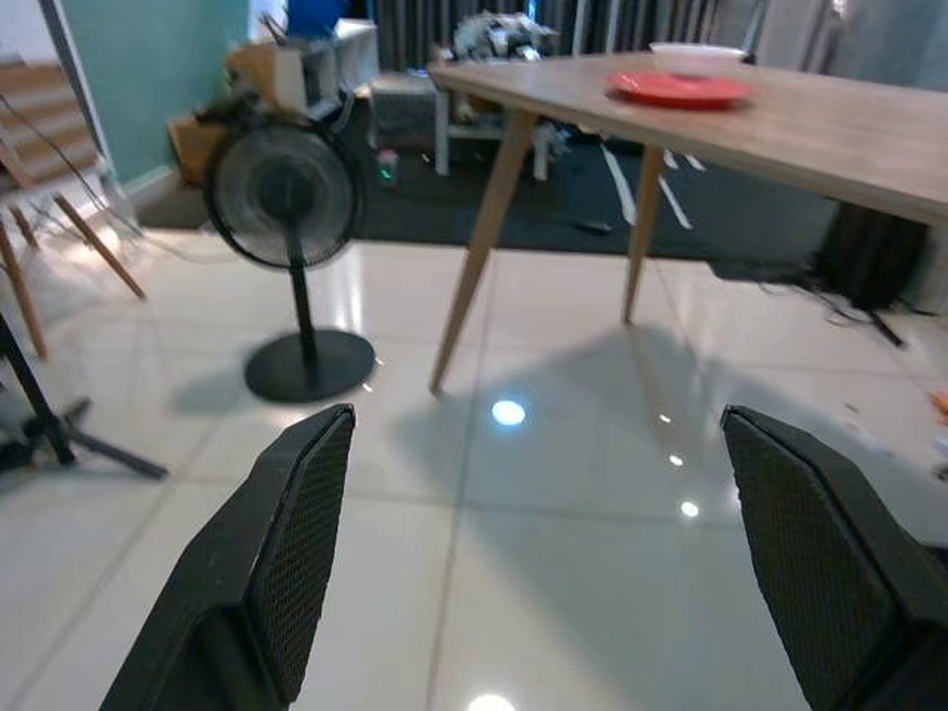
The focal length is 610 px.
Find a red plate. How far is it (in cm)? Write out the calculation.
Pixel: (685, 89)
Edge pixels: (610, 85), (749, 97)
Apparent span = sqrt((749 - 610)^2 + (97 - 85)^2) = 140 px
Physical span ≈ 17.5 cm
Distance from the camera = focal length * physical span / apparent span = 610 * 17.5 / 140 = 76.2 cm
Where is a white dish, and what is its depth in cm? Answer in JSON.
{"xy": [696, 57], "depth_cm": 87.4}
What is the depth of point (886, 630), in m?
0.07
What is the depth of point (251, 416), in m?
1.20
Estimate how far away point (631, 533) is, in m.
0.98
